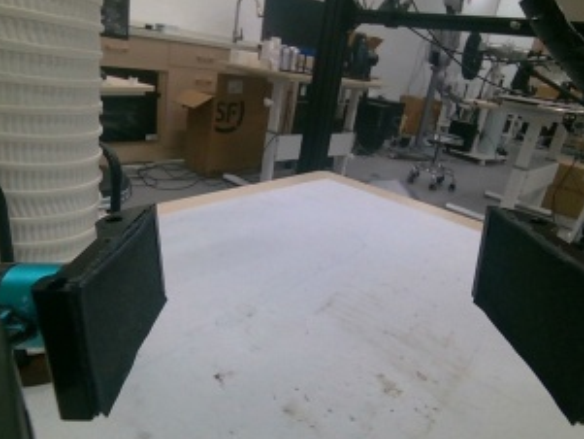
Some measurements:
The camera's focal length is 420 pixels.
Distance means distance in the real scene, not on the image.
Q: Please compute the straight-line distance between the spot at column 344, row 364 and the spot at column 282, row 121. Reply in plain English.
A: A string stretched from the spot at column 344, row 364 to the spot at column 282, row 121 would measure 232 cm.
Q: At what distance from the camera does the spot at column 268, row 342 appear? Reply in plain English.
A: The photo places the spot at column 268, row 342 at a depth of 31 cm.
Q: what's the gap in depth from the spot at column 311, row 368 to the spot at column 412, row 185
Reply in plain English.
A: Relative to the camera, the spot at column 412, row 185 is deeper than the spot at column 311, row 368 by 304 cm.
